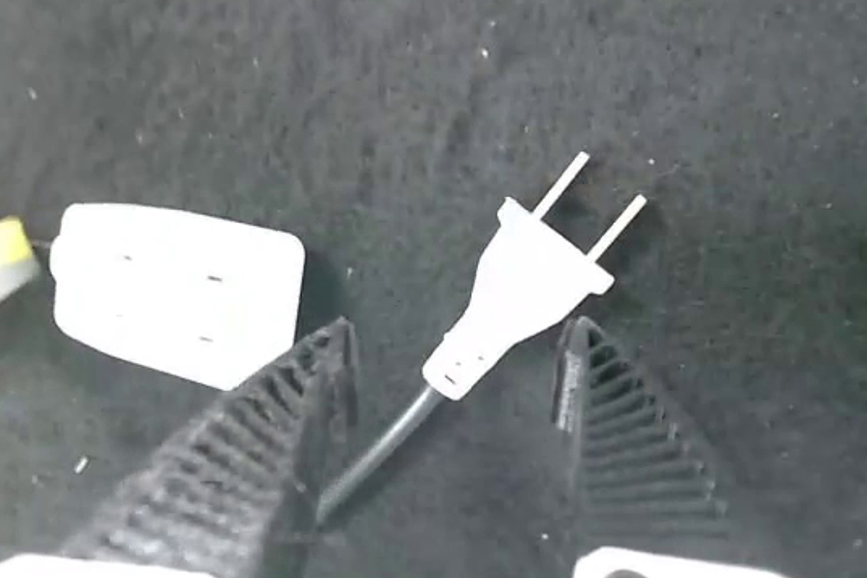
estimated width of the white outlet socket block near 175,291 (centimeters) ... 3.2
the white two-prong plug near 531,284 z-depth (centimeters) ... 13.9
